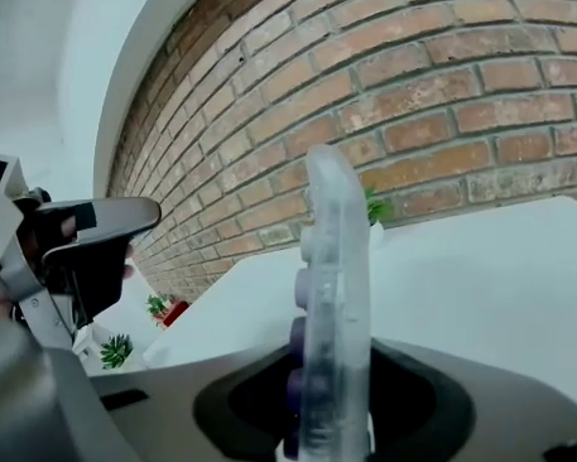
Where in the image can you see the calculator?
(332, 292)

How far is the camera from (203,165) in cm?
51.7

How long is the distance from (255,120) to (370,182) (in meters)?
0.27

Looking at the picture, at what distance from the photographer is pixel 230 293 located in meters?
0.41

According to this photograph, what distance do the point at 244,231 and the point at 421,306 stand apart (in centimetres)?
47.5

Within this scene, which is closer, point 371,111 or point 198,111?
point 371,111

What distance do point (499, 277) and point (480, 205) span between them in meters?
0.17

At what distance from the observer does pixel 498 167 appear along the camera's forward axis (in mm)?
178

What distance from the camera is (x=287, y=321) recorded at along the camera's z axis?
24.2 centimetres

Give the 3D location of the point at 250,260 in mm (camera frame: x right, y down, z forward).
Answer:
(-108, 82, 541)

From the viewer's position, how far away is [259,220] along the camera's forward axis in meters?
0.49

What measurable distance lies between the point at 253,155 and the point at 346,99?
228 millimetres

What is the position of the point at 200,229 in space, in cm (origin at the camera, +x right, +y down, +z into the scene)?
(-30.8, -0.9, 66.3)

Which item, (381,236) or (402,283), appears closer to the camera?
(402,283)

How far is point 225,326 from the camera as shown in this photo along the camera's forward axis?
30.5 centimetres

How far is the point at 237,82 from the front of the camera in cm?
36.0

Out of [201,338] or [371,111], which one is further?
[201,338]

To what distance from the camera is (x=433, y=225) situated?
0.846 feet
